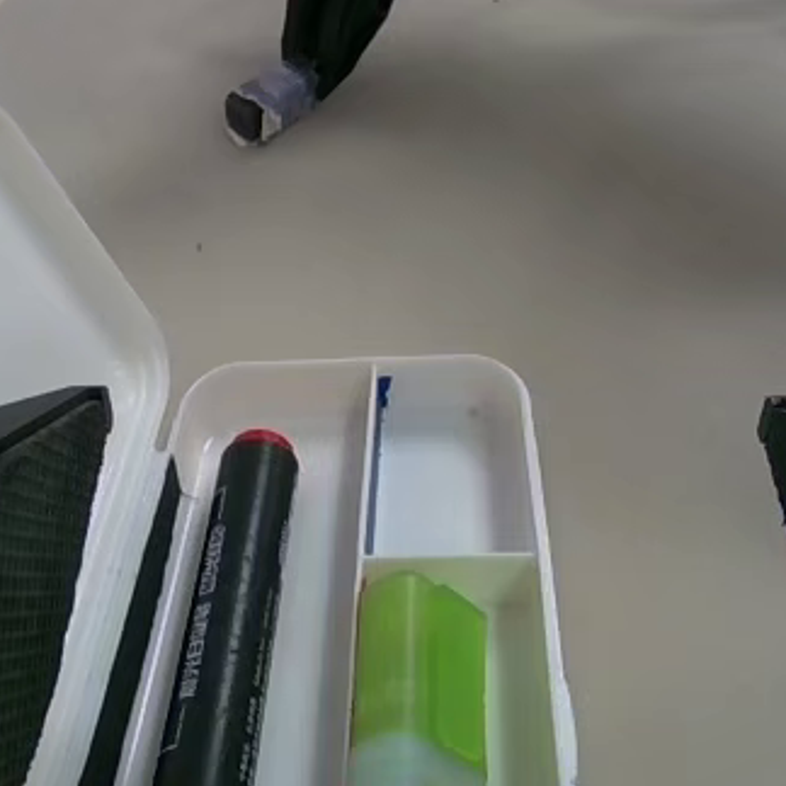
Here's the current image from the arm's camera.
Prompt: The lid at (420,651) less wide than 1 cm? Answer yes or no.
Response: No

